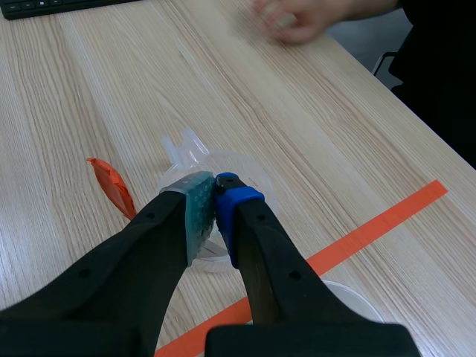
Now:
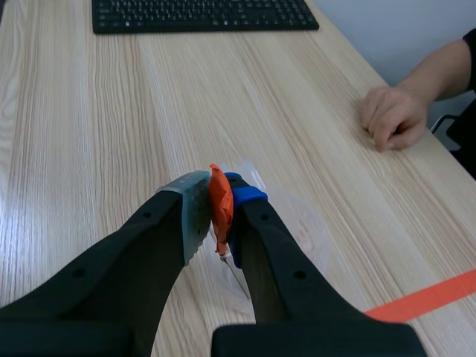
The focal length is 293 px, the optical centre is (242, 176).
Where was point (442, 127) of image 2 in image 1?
[384, 66]
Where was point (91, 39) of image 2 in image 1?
[3, 25]
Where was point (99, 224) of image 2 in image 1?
[55, 219]
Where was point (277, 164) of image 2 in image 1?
[225, 127]
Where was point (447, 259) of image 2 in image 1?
[393, 187]
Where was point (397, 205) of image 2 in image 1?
[344, 146]
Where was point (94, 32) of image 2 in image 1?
[6, 17]
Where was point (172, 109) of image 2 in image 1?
[109, 89]
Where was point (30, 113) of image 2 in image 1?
out of view
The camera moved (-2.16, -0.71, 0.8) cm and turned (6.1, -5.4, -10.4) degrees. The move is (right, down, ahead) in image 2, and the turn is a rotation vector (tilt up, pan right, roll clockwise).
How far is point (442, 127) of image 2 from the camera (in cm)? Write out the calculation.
Match in image 1: (384, 66)
Lens distortion: small
Corrected for the turn = (384, 66) rotated by (-6.1, 5.4, 10.4) degrees = (430, 125)
Parallax in x = 430 − 442 = -12 px
Pixels from centre = 430 − 242 = 188 px
Depth = (focal length × move right − pixels from centre × move ahead) / parallax = (293 × (-2.16) − 188 × 0.8) / (-12) = (-632.88 − 150.4) / (-12) = -783.28 / (-12) = 65.3 cm
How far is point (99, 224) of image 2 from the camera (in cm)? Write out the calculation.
Match in image 1: (55, 219)
Lens distortion: small
Corrected for the turn = (55, 219) rotated by (-6.1, 5.4, 10.4) degrees = (82, 217)
Parallax in x = 82 − 99 = -17 px
Pixels from centre = 82 − 242 = -160 px
Depth = (focal length × move right − pixels from centre × move ahead) / parallax = (293 × (-2.16) − (-160) × 0.8) / (-17) = (-632.88 − (-128)) / (-17) = -504.88 / (-17) = 29.7 cm
